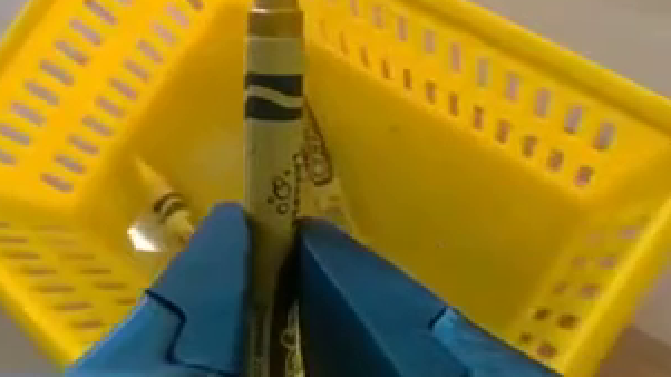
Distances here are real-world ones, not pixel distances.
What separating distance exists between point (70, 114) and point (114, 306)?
2.31 inches

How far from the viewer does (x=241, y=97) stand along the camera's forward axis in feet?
0.71

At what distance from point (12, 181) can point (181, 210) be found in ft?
0.16

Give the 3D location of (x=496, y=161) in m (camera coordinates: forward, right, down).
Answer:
(0.197, 0.041, -0.007)

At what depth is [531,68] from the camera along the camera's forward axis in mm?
153

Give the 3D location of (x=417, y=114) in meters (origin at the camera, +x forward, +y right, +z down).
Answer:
(0.204, 0.022, -0.021)

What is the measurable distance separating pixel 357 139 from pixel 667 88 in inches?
3.14

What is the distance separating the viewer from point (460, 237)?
0.647ft

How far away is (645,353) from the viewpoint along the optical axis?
7.39 inches

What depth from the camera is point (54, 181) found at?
209mm

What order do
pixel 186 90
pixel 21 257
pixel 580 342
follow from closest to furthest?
pixel 580 342 < pixel 21 257 < pixel 186 90

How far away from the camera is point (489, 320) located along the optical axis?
19.1cm

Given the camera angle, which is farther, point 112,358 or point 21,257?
point 21,257

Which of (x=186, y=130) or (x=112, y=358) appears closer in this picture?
(x=112, y=358)

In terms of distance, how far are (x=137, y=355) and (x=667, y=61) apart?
0.18 meters

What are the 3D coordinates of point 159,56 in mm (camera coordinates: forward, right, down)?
(217, -54, -41)

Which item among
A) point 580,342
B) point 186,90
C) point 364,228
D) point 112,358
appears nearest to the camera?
point 112,358

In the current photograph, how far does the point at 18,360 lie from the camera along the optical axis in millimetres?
219

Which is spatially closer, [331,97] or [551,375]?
[551,375]

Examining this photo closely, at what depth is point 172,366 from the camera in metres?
0.06

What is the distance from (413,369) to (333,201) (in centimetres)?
13.6

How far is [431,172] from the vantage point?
0.20 metres

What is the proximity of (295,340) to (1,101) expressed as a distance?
124 mm
